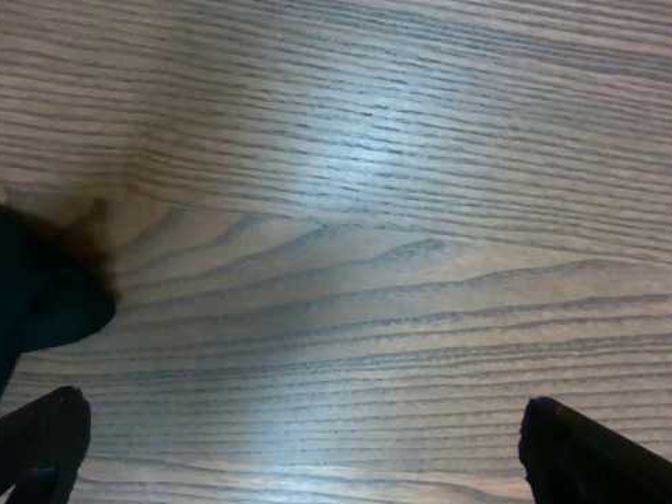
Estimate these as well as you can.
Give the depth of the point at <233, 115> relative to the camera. 18.4 cm
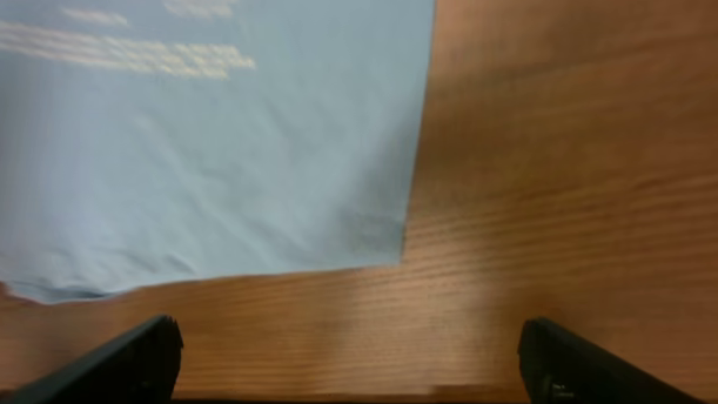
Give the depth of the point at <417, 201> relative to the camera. 31.3 cm
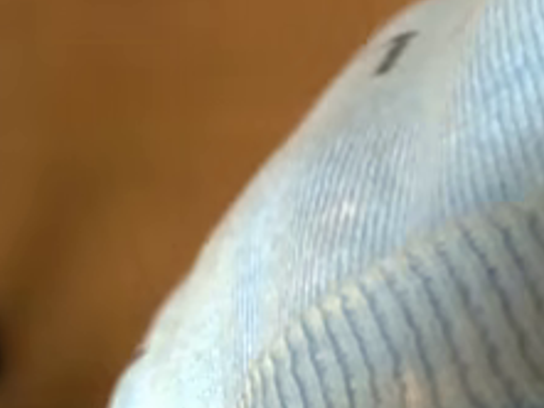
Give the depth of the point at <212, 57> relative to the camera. 45.3 cm
